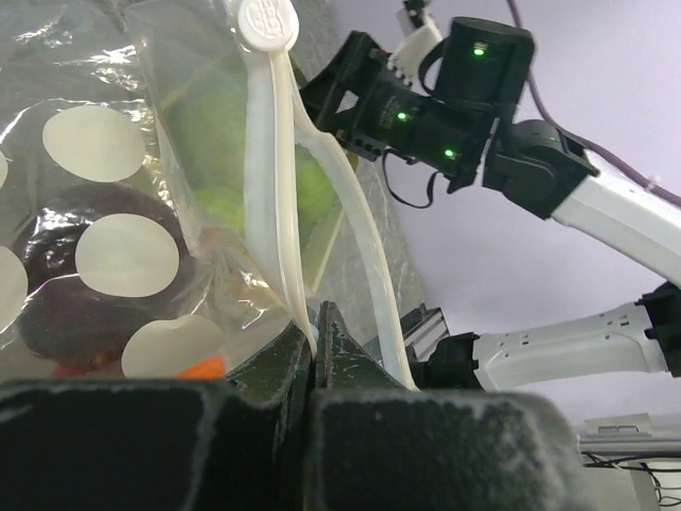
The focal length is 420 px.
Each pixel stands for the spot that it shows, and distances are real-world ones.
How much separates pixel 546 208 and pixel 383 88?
0.18 m

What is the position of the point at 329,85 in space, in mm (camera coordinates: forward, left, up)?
(398, 10, 165)

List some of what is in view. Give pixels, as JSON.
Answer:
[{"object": "zip-top bag", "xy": [267, 212]}]

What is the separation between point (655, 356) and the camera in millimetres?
414

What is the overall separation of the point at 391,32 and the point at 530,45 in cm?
61.3

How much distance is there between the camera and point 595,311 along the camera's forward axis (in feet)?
2.38

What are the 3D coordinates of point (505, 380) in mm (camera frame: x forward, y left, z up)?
(502, -202, -148)

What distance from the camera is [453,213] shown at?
2.720ft

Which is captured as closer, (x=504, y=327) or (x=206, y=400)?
(x=206, y=400)

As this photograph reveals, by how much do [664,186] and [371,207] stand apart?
18.38 inches

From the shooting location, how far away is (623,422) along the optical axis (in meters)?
0.74

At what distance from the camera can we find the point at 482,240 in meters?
0.81

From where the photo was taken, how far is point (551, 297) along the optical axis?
29.93 inches

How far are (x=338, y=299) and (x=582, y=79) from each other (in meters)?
0.55

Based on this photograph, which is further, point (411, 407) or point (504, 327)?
point (504, 327)

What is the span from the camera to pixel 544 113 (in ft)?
2.35

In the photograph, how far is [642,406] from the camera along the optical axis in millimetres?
727

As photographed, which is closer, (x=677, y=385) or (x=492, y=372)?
(x=492, y=372)
